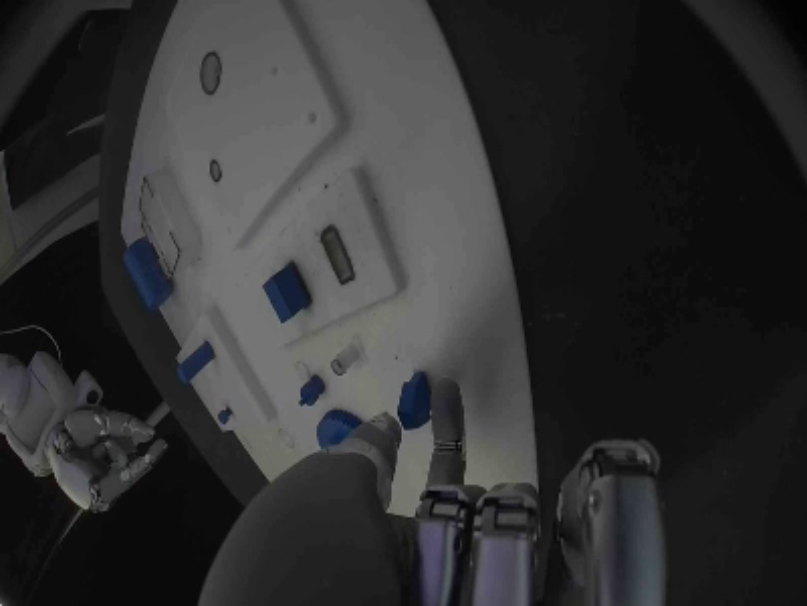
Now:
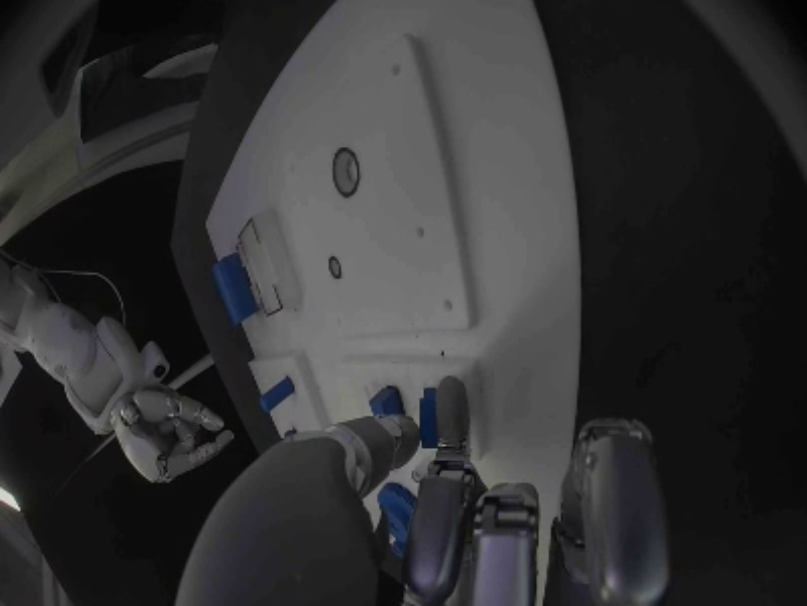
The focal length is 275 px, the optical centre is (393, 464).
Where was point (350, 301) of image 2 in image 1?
[233, 197]
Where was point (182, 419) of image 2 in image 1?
[113, 436]
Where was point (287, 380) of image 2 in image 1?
[205, 345]
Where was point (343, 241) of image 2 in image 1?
[217, 139]
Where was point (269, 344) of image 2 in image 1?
[187, 319]
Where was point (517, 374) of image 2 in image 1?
[408, 152]
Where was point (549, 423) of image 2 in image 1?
[464, 188]
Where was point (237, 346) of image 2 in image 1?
[168, 352]
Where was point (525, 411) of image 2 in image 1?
[431, 192]
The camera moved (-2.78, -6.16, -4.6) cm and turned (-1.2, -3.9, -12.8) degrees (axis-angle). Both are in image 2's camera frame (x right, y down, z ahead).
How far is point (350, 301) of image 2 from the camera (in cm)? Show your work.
Match in image 1: (233, 197)
Lens distortion: too large to triangulate
Estimated depth: about 16.5 cm
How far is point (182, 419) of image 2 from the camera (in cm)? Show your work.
Match in image 1: (113, 436)
Lens distortion: too large to triangulate
Estimated depth: about 29.6 cm
